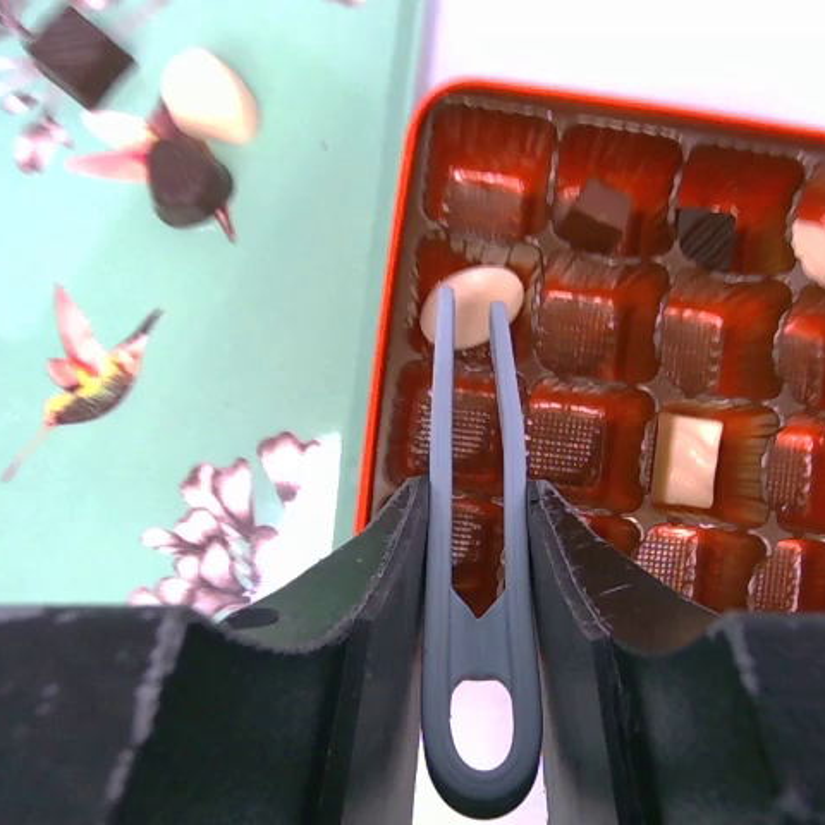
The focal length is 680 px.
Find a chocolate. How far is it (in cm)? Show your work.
Location: (73, 52)
Edge pixels: (55, 82), (100, 31)
Size in the image = √((100 − 55)² + (82 − 31)²) = 68 px
Actual size ≈ 2.5 cm
Distance = focal length × actual size ÷ size in the image = 680 × 2.5 ÷ 68 = 25.0 cm
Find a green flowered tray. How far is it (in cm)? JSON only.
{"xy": [198, 494], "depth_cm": 25.2}
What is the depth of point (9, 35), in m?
0.254
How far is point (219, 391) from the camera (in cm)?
25.5
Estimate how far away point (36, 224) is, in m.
0.252
